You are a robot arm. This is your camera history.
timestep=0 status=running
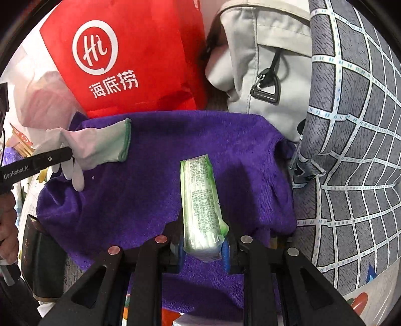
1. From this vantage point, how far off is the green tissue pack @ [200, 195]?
101 millimeters
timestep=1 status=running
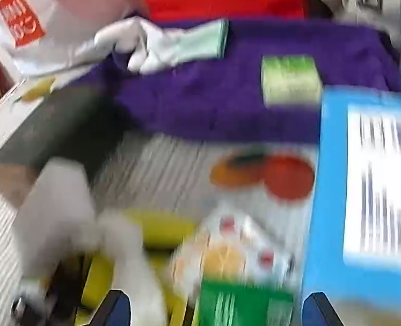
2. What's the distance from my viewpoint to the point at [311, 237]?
153 millimeters
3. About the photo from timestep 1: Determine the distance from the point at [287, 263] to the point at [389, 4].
342 millimeters
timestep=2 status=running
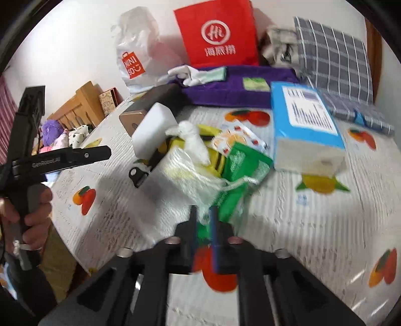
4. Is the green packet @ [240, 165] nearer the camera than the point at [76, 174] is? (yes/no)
yes
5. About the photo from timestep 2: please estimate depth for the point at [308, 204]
143 millimeters
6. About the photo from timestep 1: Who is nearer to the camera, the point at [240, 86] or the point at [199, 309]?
the point at [199, 309]
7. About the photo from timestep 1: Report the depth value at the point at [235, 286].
180 millimeters
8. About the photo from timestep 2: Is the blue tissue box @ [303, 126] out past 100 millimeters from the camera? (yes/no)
yes
